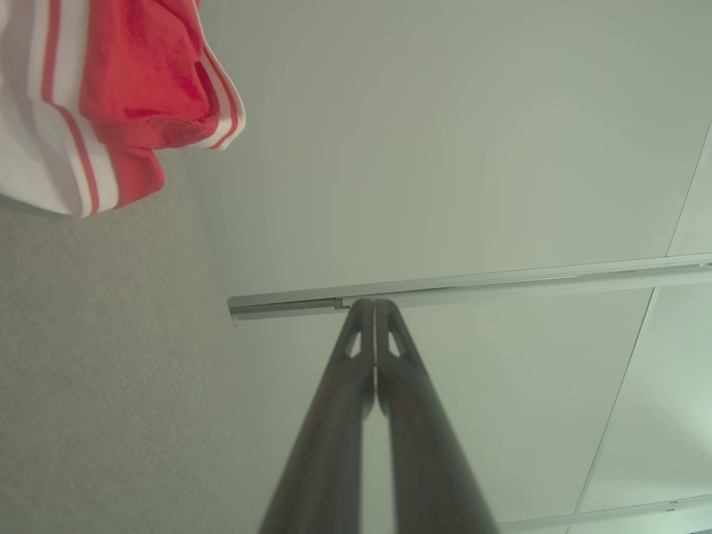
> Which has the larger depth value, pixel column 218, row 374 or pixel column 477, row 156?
pixel column 477, row 156
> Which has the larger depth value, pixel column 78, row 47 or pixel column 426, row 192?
pixel column 426, row 192
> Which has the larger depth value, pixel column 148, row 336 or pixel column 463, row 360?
pixel column 463, row 360
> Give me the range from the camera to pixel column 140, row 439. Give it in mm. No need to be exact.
~235mm
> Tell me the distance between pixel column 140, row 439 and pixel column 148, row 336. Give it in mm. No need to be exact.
~69mm
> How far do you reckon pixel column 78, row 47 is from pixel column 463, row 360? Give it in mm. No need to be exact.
~712mm
